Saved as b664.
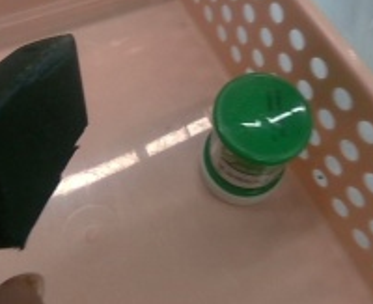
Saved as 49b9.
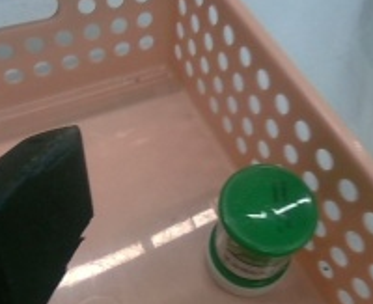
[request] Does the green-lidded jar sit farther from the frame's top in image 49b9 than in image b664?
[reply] Yes.
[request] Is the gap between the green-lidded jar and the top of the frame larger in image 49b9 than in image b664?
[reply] Yes.
